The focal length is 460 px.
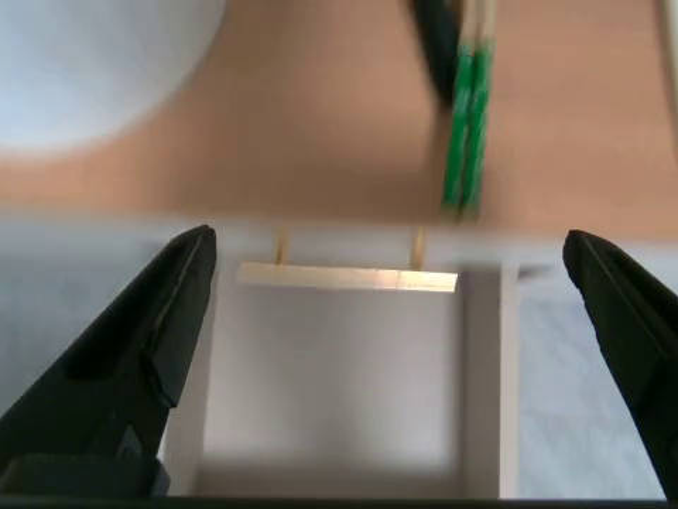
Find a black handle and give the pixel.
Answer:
[435,57]

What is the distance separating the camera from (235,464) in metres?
0.577

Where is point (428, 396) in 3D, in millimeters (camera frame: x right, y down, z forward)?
(117, 184, 593)

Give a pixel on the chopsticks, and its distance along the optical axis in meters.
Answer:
(471, 127), 0.209 meters

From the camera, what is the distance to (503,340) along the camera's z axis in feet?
1.458

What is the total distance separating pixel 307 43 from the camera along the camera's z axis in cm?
22.3

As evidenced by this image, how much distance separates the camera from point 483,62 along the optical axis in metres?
0.208

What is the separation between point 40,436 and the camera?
0.068m

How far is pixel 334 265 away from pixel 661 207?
19.7cm

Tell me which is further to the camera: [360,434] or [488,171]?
[360,434]

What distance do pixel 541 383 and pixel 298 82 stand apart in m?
0.904

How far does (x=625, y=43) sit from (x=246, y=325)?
1.670ft

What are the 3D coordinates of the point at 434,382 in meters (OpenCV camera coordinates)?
(0.125, 0.167, 0.596)

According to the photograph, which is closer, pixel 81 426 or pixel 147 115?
pixel 81 426

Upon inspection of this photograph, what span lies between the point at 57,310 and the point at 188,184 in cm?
89.1

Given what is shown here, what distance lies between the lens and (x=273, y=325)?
0.615 m

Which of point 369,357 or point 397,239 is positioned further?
point 369,357

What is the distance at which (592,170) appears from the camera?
8.36 inches

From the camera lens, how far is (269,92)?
219 millimetres
